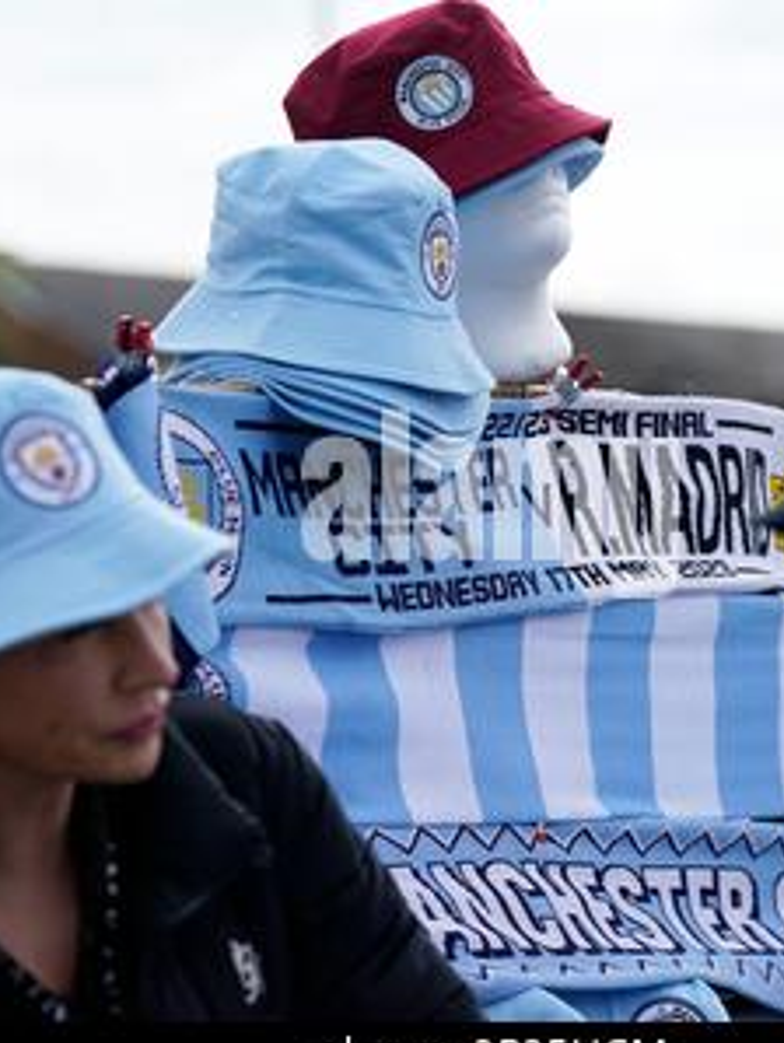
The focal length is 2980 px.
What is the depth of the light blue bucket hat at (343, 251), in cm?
331.8
